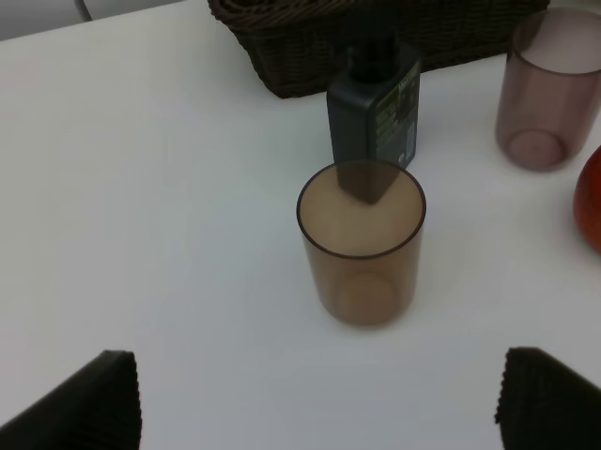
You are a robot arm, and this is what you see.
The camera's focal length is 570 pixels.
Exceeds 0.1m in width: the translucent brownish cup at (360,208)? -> No
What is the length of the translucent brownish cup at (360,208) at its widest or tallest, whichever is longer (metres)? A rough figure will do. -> Somewhere around 0.10m.
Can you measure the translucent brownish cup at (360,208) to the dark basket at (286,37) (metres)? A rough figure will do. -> About 0.17m, straight-line.
